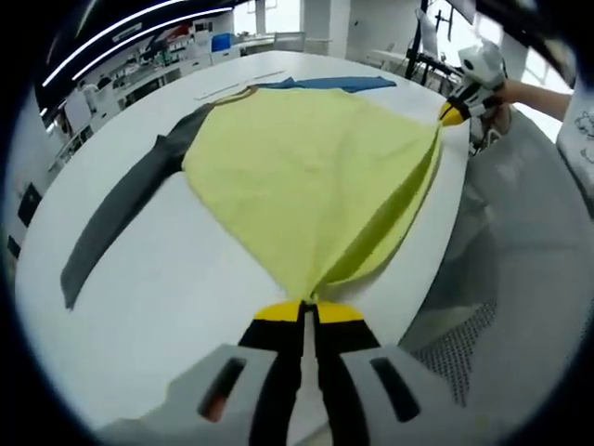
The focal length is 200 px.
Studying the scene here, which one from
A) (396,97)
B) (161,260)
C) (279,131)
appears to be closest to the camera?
(161,260)

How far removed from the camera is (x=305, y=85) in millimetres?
400

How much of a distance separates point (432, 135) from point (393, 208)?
0.218 metres

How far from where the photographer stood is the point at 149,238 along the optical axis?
0.160m

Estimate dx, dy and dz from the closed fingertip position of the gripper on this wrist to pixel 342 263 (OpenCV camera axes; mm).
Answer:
(31, -15, 24)

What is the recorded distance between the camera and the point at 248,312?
0.424 ft

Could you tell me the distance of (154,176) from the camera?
0.204 meters

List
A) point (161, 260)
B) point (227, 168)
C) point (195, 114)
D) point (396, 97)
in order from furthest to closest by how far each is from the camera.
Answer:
point (396, 97), point (195, 114), point (227, 168), point (161, 260)

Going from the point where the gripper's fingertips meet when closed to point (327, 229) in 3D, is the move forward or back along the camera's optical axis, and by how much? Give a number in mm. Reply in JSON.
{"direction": "forward", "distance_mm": 44}

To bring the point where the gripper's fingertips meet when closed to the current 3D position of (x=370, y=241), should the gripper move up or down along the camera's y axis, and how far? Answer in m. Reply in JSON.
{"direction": "up", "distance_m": 0.030}

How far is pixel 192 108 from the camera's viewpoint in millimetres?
350

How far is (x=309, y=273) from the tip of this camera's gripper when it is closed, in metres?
0.024

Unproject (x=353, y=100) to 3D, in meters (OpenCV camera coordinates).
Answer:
(0.097, -0.241, 0.345)

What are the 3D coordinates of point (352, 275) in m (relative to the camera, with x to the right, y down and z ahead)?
(0.036, 0.046, 0.147)

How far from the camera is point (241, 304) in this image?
0.132 meters

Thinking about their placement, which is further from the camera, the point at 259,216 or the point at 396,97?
the point at 396,97

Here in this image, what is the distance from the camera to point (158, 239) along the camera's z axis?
15.9 centimetres

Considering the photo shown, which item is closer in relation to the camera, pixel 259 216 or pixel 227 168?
pixel 259 216

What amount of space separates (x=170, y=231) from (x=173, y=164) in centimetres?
11.1

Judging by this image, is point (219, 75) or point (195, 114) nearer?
point (195, 114)

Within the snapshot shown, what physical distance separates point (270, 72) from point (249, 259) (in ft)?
2.059

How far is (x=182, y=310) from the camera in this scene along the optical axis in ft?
0.405

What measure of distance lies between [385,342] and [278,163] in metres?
0.208

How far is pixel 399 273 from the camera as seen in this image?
14.8cm

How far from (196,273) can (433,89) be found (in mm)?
2470

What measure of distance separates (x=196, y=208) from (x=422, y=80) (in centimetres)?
220.1

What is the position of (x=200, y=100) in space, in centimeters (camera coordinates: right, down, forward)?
(-26.9, -29.5, 37.7)
